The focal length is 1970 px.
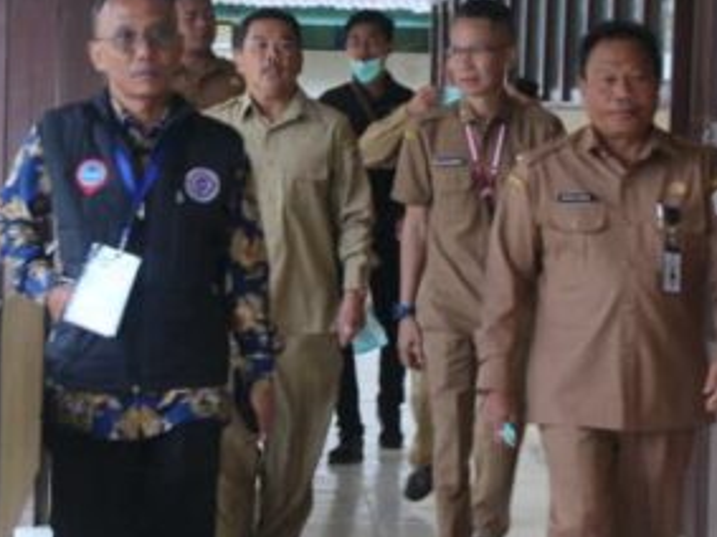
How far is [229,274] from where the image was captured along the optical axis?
3958 millimetres

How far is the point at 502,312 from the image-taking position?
4.15 m

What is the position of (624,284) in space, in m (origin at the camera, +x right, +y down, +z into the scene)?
(0.54, 0.03, 3.98)

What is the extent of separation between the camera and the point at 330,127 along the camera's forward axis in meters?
5.41

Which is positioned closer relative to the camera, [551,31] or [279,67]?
[279,67]

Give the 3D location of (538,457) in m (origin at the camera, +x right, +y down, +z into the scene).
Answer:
(0.73, 0.77, 8.02)

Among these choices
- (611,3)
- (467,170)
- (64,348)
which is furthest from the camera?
(611,3)

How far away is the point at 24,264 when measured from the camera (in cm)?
386

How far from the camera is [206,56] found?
6.30 metres

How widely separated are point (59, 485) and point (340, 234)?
160cm

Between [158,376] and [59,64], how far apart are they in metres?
3.32

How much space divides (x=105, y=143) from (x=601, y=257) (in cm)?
103

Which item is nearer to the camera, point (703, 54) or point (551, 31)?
point (703, 54)

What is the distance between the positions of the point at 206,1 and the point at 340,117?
2.82ft

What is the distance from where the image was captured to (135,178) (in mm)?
3827

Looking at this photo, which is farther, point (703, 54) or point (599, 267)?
point (703, 54)

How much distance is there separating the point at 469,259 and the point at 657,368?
52.2 inches

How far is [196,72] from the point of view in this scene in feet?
20.5

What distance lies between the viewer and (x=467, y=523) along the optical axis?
5367mm

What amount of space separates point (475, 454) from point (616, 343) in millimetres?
1761

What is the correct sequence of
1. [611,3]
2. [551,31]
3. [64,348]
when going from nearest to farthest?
[64,348], [611,3], [551,31]

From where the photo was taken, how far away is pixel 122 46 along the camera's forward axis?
12.7 ft

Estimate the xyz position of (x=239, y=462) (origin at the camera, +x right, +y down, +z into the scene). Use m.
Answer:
(-0.34, 0.55, 5.65)
